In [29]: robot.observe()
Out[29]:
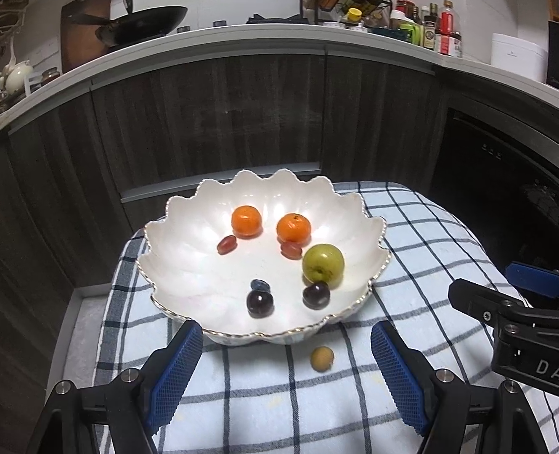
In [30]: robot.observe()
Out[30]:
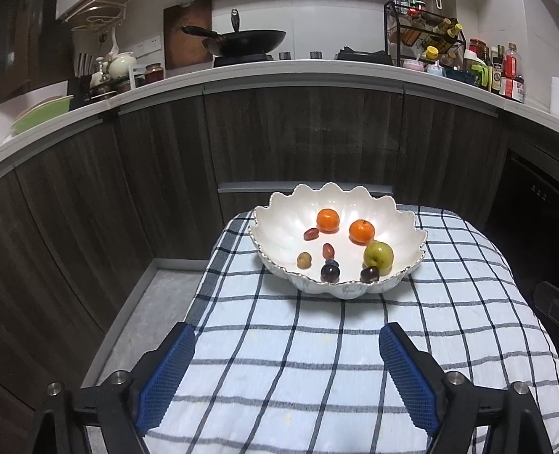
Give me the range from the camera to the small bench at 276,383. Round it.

Around 25 cm.

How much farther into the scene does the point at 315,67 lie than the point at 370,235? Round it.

Around 17 cm.

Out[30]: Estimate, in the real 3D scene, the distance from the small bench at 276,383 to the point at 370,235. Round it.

Around 29 cm.

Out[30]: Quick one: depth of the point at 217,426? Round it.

Around 20 cm.

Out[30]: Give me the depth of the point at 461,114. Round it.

Around 60 cm.

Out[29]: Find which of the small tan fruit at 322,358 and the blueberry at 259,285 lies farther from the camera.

The blueberry.

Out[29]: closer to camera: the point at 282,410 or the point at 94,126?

The point at 282,410.

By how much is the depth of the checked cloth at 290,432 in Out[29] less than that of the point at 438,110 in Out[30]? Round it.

45 cm.

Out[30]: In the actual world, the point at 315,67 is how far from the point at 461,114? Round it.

Around 47 cm.

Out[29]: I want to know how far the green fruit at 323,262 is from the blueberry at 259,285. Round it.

Around 7 cm.

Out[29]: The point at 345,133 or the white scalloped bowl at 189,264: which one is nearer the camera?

The white scalloped bowl at 189,264.

